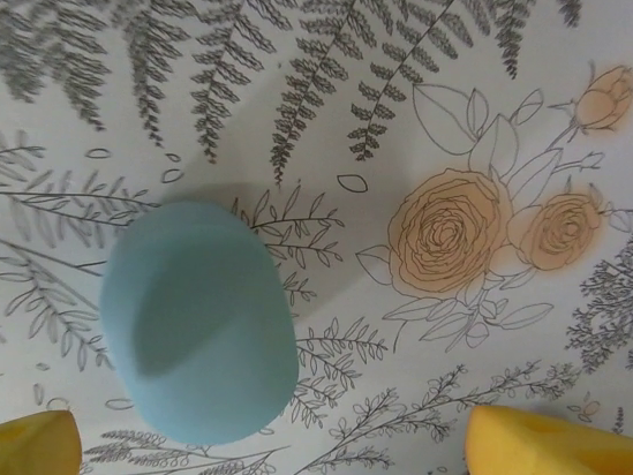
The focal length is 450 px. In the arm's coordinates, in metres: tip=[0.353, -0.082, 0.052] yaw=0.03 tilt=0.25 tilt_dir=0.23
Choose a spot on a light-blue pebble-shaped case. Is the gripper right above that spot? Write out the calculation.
Light-blue pebble-shaped case: at (197, 323)
Spot straight below the gripper: (257, 386)
Error right in the image ≈ -0.012 m
Error up in the image ≈ 0.019 m
Image right, in the arm's axes = (cos(yaw), sin(yaw)) = (cos(0.03), sin(0.03)) = (1.000, 0.030)
Image up, in the arm's axes = (-sin(yaw), cos(yaw)) = (-0.030, 1.000)
Move = error right · image right + error up · image up = -0.012 · (1.000, 0.030) + 0.019 · (-0.030, 1.000) = (-0.013, 0.019) m
Goal = tip + move = (0.353, -0.082) + (-0.013, 0.019) = (0.340, -0.063) m
Distance to move = √((-0.013)² + 0.019²) = 0.023 m
Lined up (within 0.02 m)? 0.023 ≥ 0.02, so no
